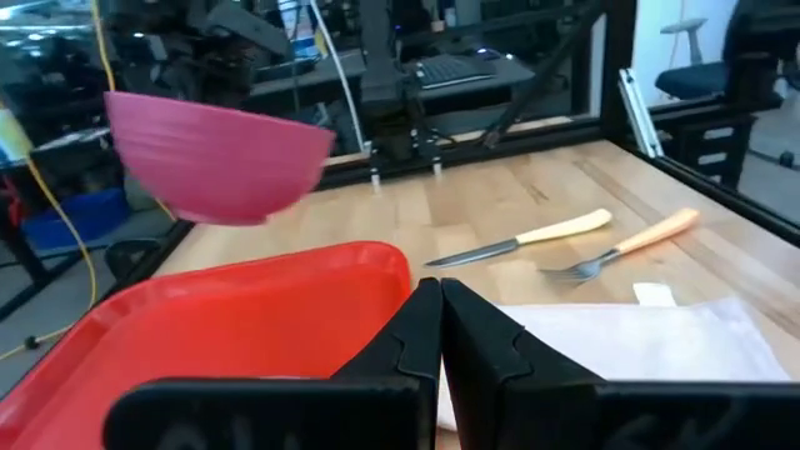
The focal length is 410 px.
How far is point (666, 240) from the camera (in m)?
0.417
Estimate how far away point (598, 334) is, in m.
0.319
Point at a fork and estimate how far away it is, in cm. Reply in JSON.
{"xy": [584, 270], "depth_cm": 39.2}
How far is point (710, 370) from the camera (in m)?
0.276
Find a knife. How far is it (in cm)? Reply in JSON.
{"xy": [595, 219], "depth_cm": 45.4}
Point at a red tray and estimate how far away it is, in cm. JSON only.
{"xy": [279, 316], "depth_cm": 41.2}
